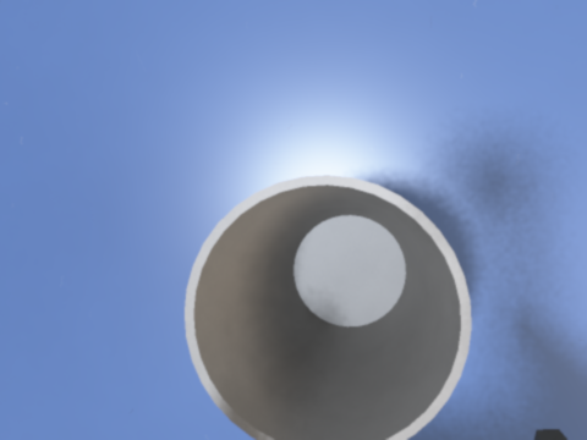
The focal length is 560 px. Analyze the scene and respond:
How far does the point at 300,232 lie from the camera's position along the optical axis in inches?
10.38

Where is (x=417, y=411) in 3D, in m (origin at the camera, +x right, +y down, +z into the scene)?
(0.038, 0.059, 0.170)

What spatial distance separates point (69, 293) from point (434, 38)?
0.760 feet

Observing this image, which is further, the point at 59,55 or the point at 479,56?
the point at 59,55

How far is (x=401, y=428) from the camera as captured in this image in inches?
6.65

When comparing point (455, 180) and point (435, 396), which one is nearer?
point (435, 396)

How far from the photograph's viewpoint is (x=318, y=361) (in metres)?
0.235

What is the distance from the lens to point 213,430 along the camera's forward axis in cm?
29.7

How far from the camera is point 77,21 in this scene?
0.299 meters

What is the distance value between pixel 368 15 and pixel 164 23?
105 mm

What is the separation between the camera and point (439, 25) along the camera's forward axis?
268 millimetres

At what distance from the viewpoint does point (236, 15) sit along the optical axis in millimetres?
285

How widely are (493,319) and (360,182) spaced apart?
0.470 ft

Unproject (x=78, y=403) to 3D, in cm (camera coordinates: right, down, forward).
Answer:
(-11.6, 9.9, 30.9)

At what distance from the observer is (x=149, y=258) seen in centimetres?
29.9

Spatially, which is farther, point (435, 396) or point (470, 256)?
point (470, 256)

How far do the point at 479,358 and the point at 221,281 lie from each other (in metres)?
0.148
